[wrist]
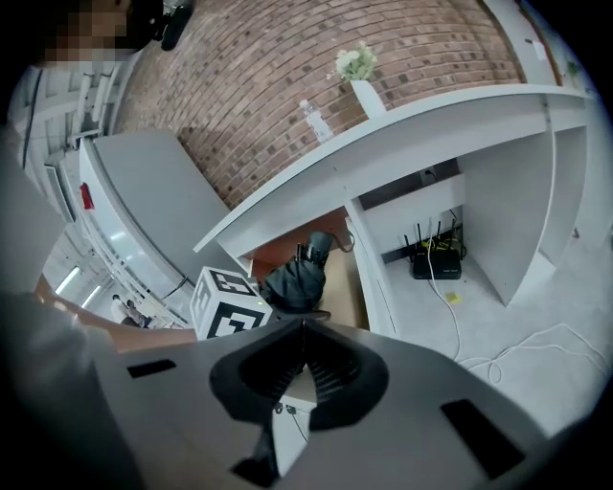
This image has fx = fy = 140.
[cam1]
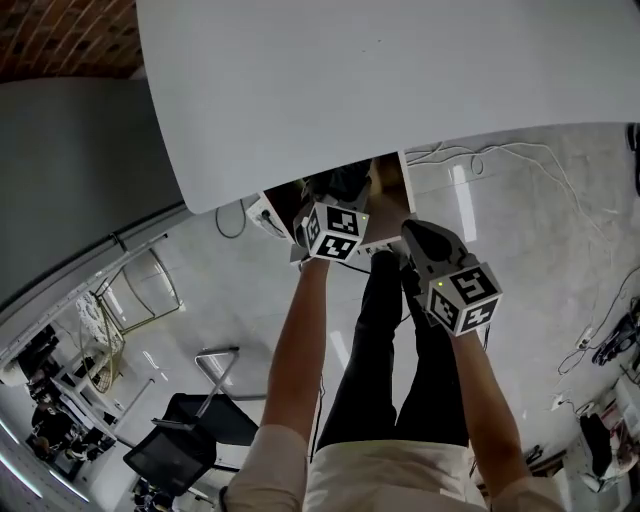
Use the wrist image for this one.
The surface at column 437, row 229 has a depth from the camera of 0.636 m.
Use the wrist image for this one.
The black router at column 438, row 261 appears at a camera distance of 0.602 m.
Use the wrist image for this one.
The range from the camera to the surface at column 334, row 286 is 0.322 m.
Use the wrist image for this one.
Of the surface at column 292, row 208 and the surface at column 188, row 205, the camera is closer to the surface at column 292, row 208.
